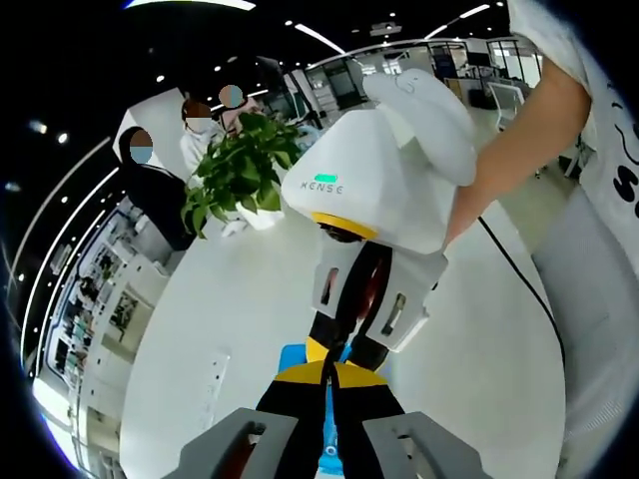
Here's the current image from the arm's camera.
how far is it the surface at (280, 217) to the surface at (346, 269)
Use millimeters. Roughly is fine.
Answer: 511 mm.
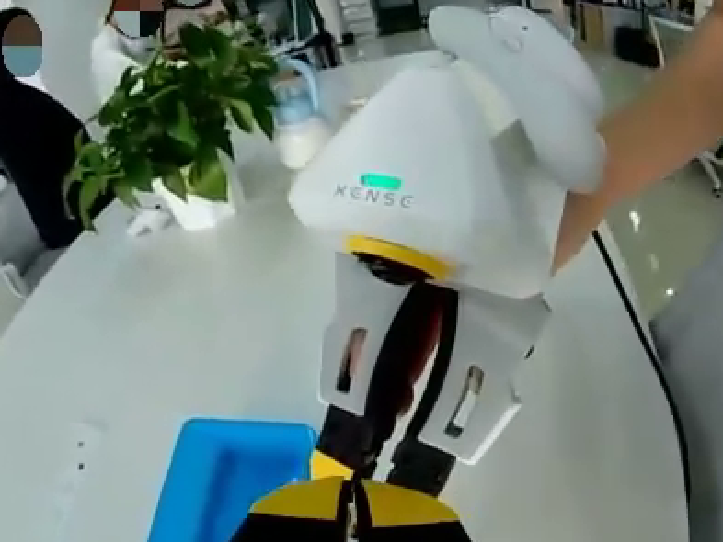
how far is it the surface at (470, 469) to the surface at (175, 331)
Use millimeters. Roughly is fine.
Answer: 403 mm.
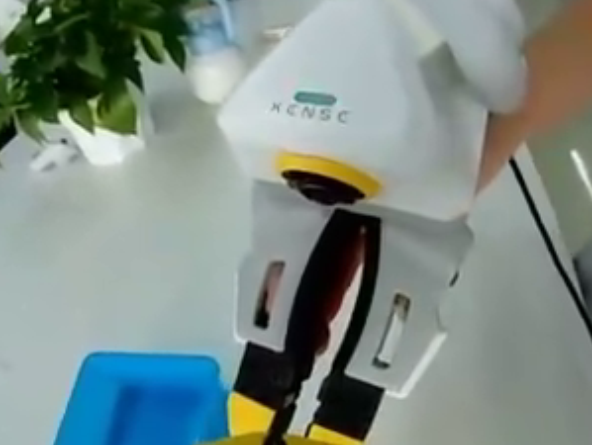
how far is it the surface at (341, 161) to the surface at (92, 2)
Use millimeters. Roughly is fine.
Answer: 566 mm.
